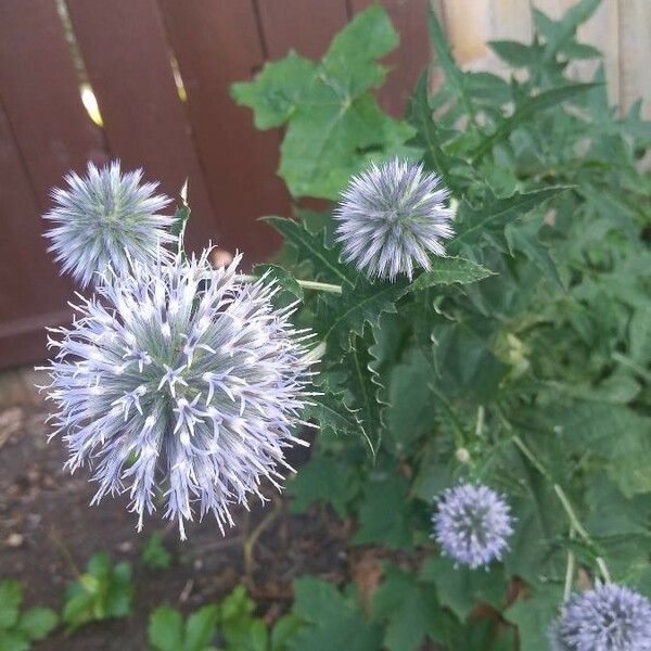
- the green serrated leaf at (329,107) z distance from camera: 709 mm
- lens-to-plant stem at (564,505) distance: 589 mm
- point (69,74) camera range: 883 mm
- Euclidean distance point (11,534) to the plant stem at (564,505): 484 mm
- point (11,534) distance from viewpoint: 920 mm
